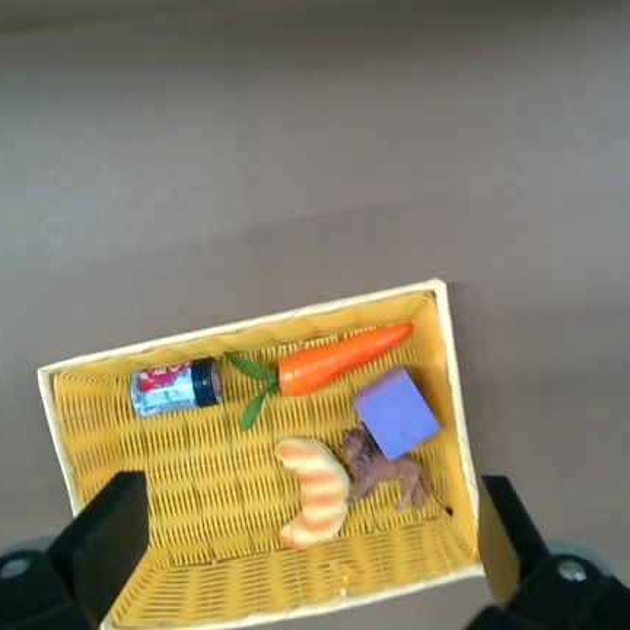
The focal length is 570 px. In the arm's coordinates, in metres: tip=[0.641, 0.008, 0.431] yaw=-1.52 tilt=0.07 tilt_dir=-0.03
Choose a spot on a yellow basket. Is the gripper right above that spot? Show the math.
Yellow basket: pixel (251, 325)
Where the gripper would land: (339, 325)
Offset right in the image ~ -0.081 m
Offset up in the image ~ 0.005 m
Image right, in the arm's axes = (cos(yaw), sin(yaw)) = (cos(-1.52), sin(-1.52)) = (0.051, -0.999)
Image up, in the arm's axes = (-sin(yaw), cos(yaw)) = (0.999, 0.051)
Move = offset right * image right + offset up * image up = -0.081 * (0.051, -0.999) + 0.005 * (0.999, 0.051) = (0.001, 0.081) m
Target = tip + move = (0.641, 0.008) + (0.001, 0.081) = (0.642, 0.089) m
Distance to move = sqrt(0.001**2 + 0.081**2) = 0.081 m
Lined up (within 0.02 m)? 0.081 >= 0.02, so no
